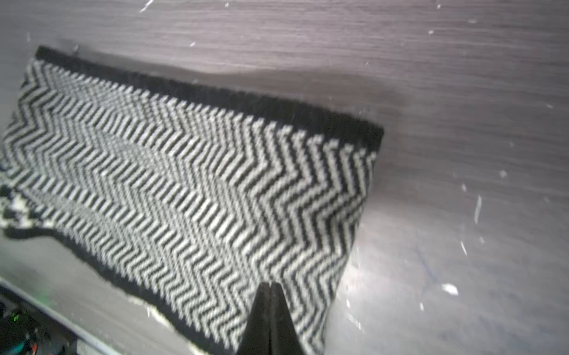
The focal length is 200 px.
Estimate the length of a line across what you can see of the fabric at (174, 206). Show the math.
True span ≈ 20.0 cm
Endpoints: (150, 303), (206, 86)
Apparent span = √((206 - 150)² + (303 - 86)²) = 224 px
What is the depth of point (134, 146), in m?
0.178
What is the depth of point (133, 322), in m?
0.249
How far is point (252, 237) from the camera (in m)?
0.151
